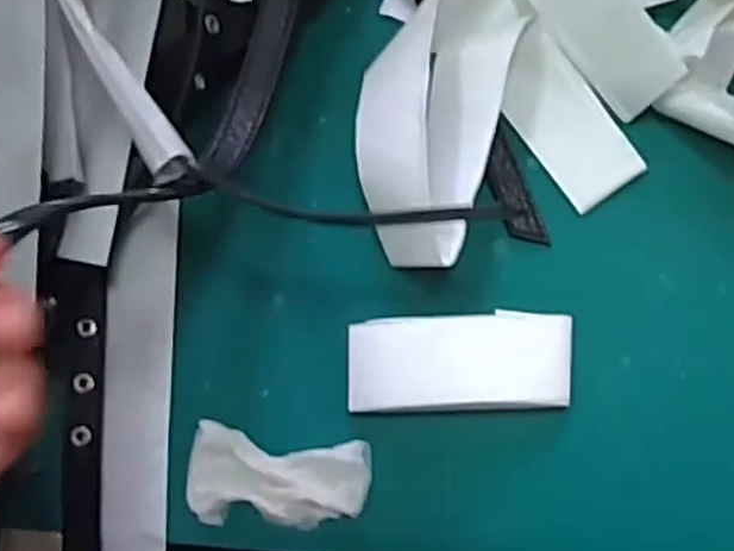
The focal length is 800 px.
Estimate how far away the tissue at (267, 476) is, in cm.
41.6
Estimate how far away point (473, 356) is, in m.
0.42
